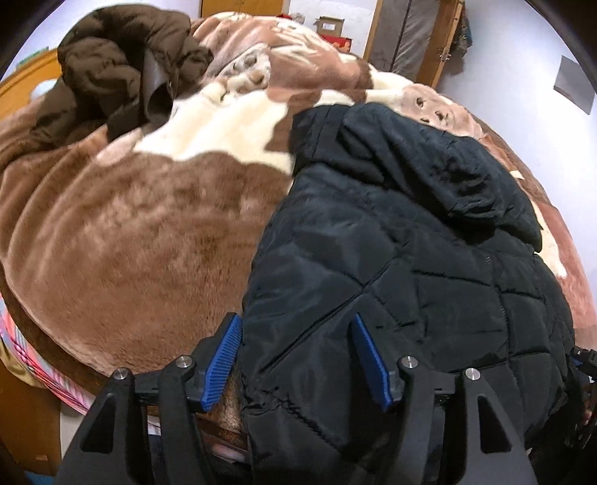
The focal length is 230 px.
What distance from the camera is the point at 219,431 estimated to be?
9.6 cm

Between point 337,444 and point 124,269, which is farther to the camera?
point 124,269

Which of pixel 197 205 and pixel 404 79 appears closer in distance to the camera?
pixel 197 205

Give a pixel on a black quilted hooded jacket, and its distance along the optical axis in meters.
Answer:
(403, 269), 0.155 meters

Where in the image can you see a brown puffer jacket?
(119, 63)

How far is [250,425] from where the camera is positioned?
0.08m

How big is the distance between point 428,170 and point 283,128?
0.26 m

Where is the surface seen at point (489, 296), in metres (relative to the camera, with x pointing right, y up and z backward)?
(0.195, -0.041, -0.165)

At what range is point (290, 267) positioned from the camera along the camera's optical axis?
13.6cm

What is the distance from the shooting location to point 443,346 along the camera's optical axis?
132 mm

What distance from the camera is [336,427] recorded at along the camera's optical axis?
0.08 m

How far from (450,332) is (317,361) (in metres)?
0.12

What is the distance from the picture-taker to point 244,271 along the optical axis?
16.6 cm

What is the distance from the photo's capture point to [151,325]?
13.4 centimetres

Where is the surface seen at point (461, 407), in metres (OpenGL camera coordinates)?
(0.055, -0.050, -0.048)

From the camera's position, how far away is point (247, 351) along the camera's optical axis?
10.4cm

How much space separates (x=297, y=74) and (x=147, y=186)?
0.50m

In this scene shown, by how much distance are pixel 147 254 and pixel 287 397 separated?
160mm

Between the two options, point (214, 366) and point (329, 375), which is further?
point (329, 375)
